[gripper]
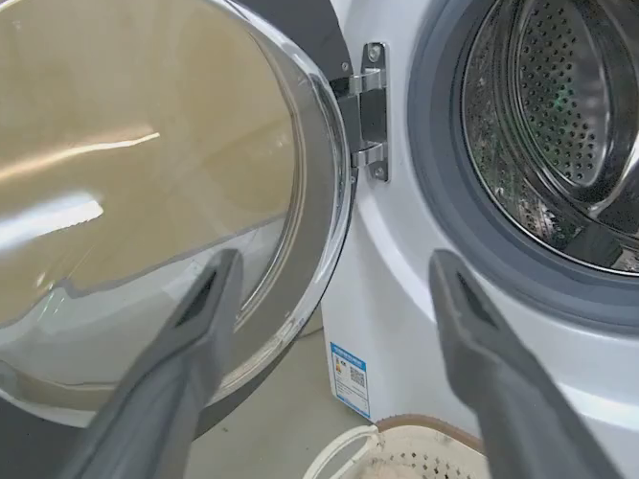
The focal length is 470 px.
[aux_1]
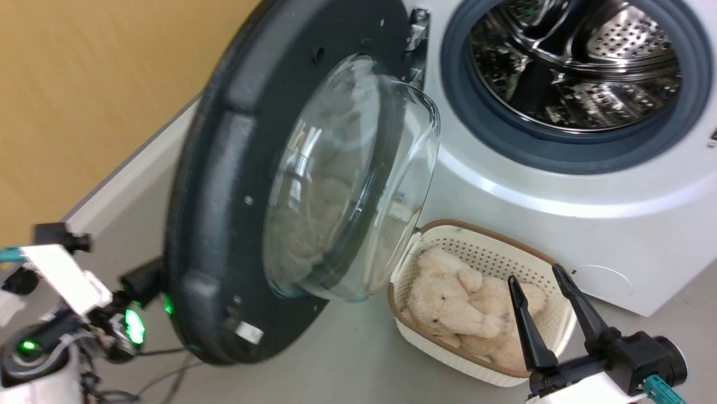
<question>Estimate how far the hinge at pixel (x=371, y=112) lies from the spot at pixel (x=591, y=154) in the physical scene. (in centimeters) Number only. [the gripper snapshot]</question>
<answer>43.0</answer>
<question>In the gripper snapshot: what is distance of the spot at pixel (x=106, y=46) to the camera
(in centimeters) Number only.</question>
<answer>31.8</answer>
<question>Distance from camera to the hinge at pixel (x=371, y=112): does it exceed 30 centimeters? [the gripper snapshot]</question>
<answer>Yes</answer>
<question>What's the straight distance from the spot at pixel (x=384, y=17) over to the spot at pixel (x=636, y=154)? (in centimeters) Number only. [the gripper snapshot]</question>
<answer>45.4</answer>
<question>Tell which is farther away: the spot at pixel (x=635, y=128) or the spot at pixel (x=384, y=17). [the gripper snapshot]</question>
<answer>spot at pixel (x=635, y=128)</answer>
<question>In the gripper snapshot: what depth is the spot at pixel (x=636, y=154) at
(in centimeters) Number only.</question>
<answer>65.0</answer>
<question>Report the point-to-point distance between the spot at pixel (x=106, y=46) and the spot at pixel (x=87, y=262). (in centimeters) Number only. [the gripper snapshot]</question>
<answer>14.8</answer>
